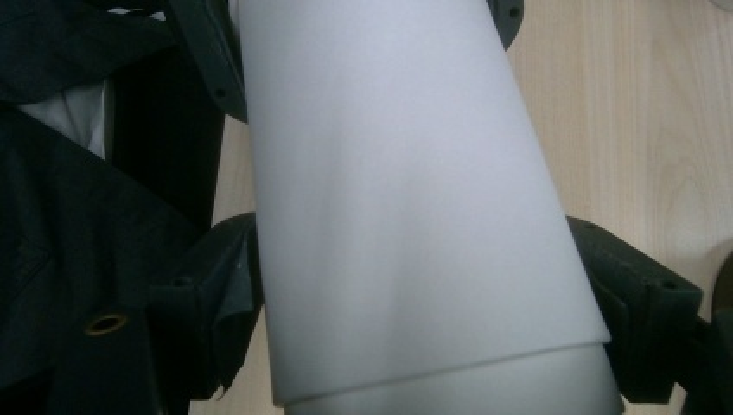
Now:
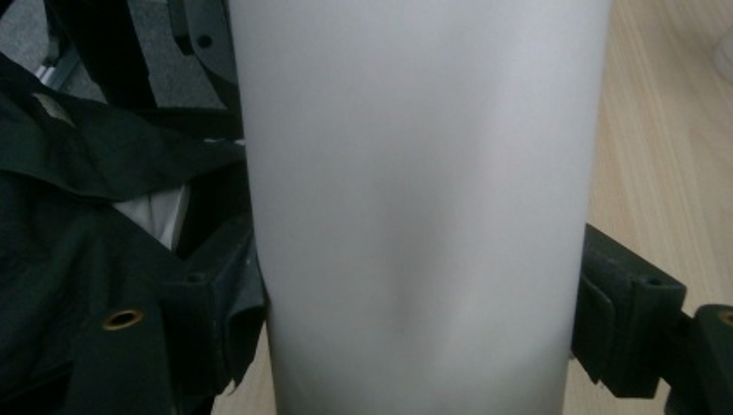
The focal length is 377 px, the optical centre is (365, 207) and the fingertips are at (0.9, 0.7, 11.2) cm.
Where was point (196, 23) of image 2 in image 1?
out of view
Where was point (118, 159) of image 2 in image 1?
[5, 43]
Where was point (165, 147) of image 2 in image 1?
[66, 25]
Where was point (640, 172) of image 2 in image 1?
[600, 89]
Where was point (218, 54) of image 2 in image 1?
out of view
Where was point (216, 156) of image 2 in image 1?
[140, 40]
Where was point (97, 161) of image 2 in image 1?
out of view
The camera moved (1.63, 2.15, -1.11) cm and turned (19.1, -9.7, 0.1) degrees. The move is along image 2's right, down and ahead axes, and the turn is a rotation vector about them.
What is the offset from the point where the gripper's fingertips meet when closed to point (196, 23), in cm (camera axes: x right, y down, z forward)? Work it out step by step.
In image 1: out of view, so can't triangulate
Depth by eye ≈ 11.7 cm
Right of the camera = (x - centre x) * depth / focal length = (196 - 365) * 11.7 / 377 = -5.2 cm
Down from the camera = (y - centre y) * depth / focal length = (23 - 207) * 11.7 / 377 = -5.7 cm
From the fingertips = (right, down, depth) - fingertips = (-5.2, -5.7, 11.7) - (0.9, 0.7, 11.2) = (-6.1, -6.4, 0.5) cm
Would the fingertips close on that exact spot? no
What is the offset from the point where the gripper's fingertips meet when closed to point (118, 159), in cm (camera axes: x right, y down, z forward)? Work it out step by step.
In image 1: (5, 43)
Lens distortion: small
Without the rotation = (5, 43) rotated by (-19.1, 9.7, -0.1) degrees = (131, 189)
Parallax in y = 189 - 159 = 30 px
Pixels from centre = 189 - 207 = -18 px
Depth = (focal length * move down - pixels from centre * move ahead) / parallax = (377 * 2.15 - (-18) * (-1.11)) / 30 = (810.55 - 19.98) / 30 = 790.57 / 30 = 26.4 cm
Right of the camera ≈ -17.5 cm
Down from the camera ≈ -3.3 cm
From the fingertips = (right, down, depth) - fingertips = (-17.5, -3.3, 26.4) - (0.9, 0.7, 11.2) = (-18.4, -4.0, 15.2) cm
Would the fingertips close on that exact spot? no
